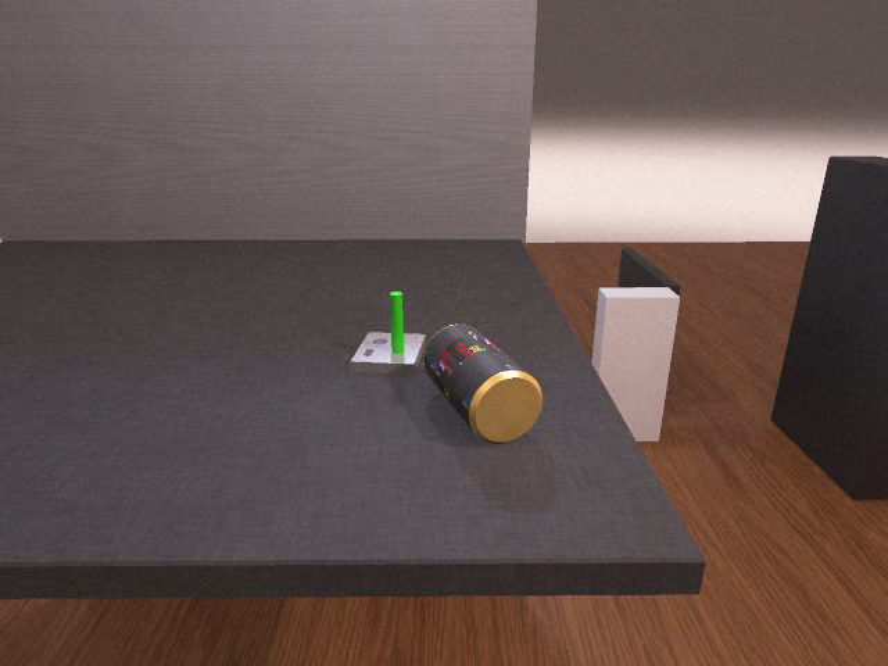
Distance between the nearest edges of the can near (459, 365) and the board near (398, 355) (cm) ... 3.7
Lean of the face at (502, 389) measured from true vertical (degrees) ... 1
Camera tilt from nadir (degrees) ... 69
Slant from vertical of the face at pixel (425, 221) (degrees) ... 0
